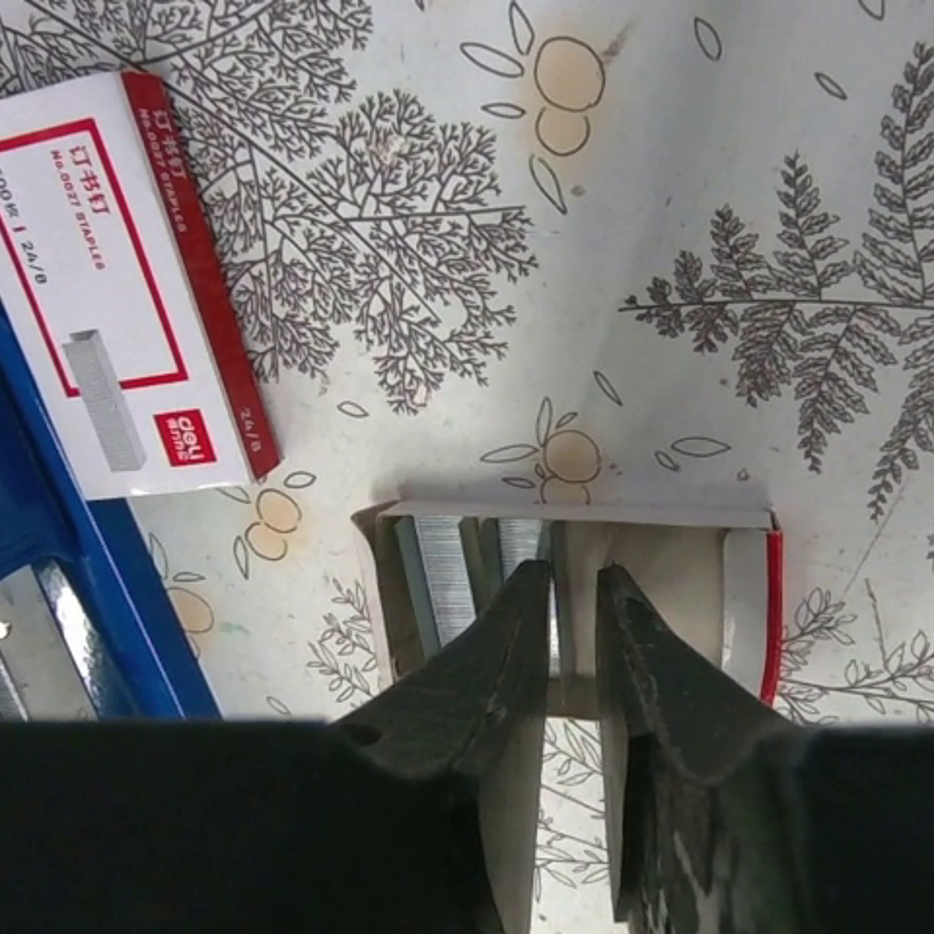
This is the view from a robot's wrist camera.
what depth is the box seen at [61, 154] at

13.2 centimetres, roughly.

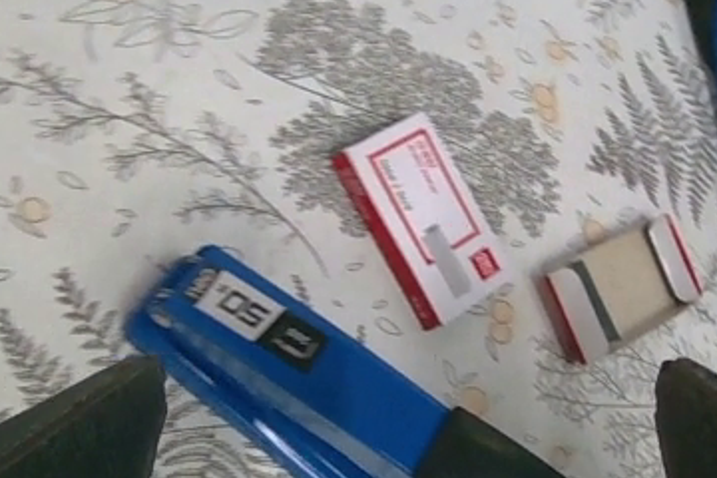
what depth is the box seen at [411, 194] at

29.5 centimetres, roughly.

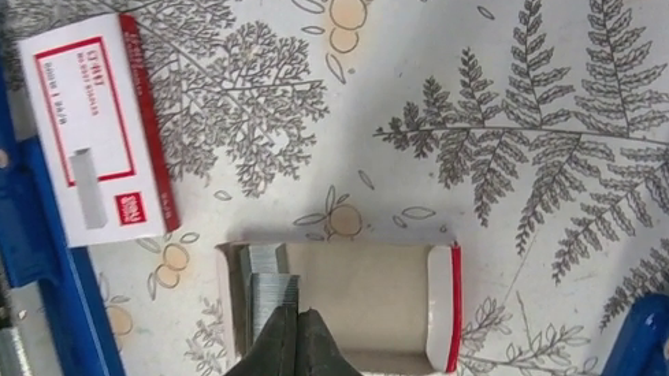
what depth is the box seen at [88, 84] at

18.2 centimetres, roughly.

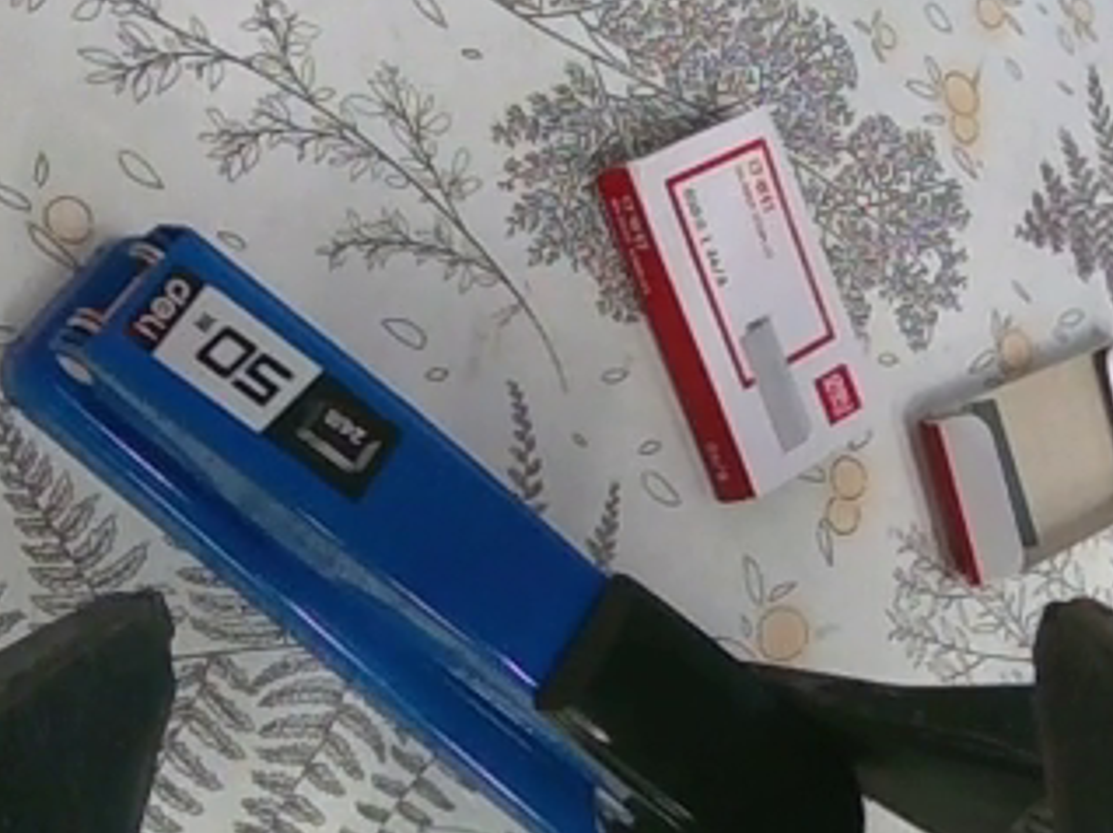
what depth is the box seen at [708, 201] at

28.4 centimetres, roughly.

